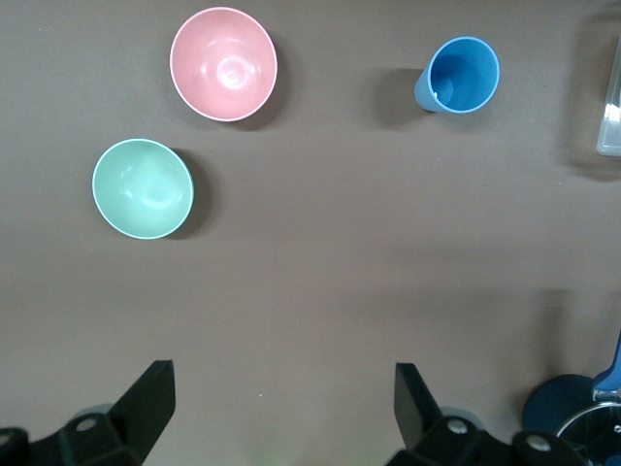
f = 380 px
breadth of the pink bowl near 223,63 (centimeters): 13.6
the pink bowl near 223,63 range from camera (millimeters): 511
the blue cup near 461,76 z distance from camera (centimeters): 49.9
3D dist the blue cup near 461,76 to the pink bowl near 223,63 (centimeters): 32.2
